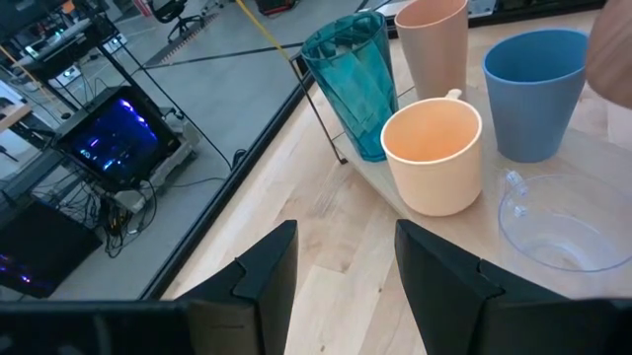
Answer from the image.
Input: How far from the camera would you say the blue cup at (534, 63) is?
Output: 11.8in
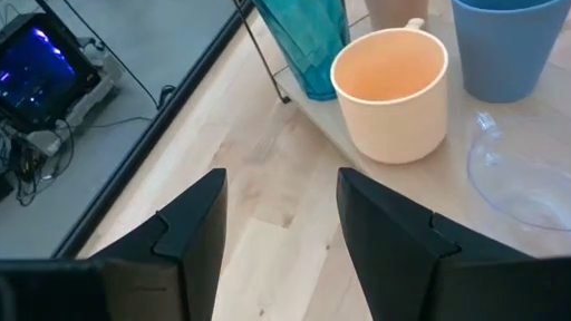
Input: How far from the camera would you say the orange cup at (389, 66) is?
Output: 12.3in
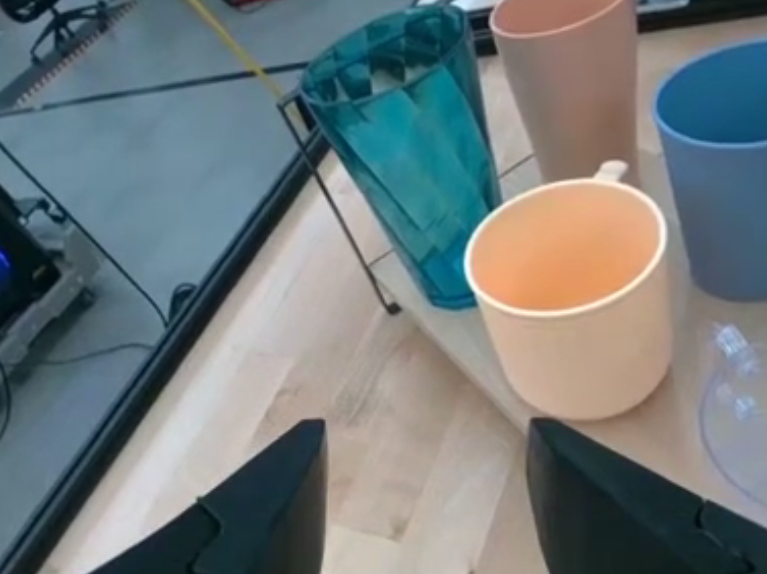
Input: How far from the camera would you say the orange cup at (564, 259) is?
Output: 12.8in
